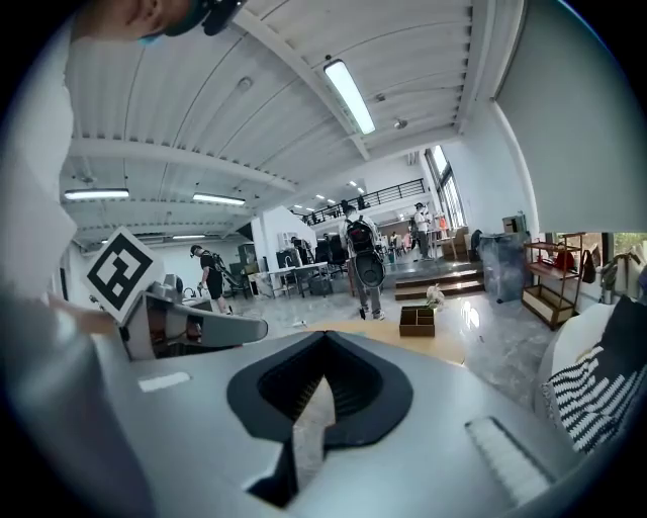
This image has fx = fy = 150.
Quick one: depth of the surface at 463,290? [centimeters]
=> 174.6 cm
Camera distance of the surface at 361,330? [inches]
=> 35.8 in
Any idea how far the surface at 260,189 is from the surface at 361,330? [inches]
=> 145.5 in
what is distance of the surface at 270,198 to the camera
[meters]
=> 4.015 m
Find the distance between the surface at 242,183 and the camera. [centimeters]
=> 286.2 cm
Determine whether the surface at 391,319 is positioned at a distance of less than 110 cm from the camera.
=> no
